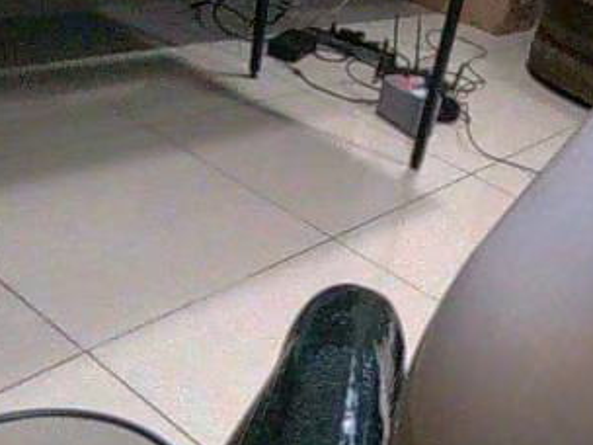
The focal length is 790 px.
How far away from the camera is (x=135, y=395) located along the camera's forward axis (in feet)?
3.237

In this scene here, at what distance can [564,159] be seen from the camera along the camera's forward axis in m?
0.062

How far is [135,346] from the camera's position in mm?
1057

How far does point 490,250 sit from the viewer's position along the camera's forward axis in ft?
0.199

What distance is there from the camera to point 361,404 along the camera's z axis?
6.4cm

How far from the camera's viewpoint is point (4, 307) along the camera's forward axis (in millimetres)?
1087

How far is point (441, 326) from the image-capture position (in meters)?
0.061
